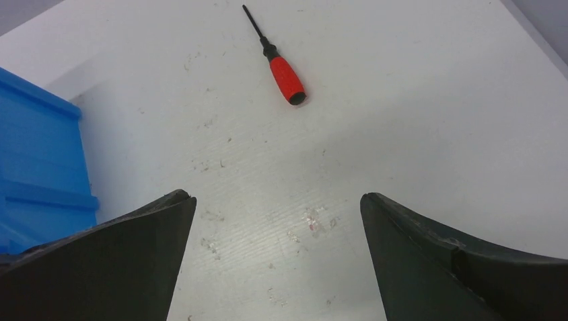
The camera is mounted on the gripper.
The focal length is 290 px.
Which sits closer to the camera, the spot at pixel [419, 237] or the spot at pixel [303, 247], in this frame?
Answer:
The spot at pixel [419, 237]
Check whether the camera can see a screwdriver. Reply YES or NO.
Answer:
YES
